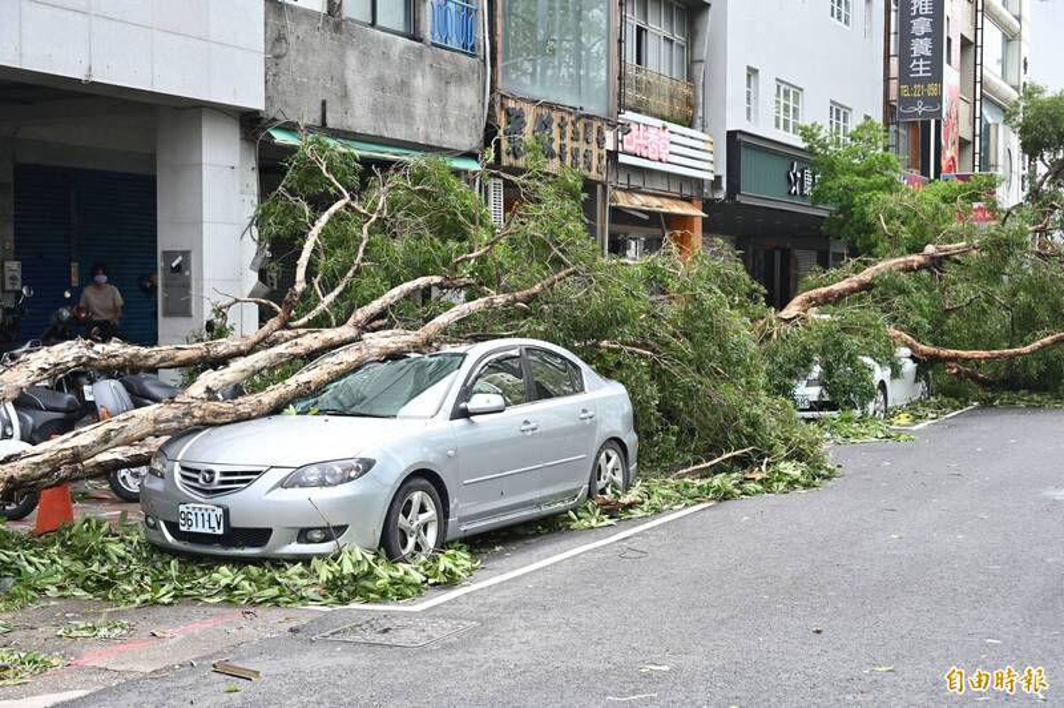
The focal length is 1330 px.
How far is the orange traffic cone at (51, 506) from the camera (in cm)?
974.2
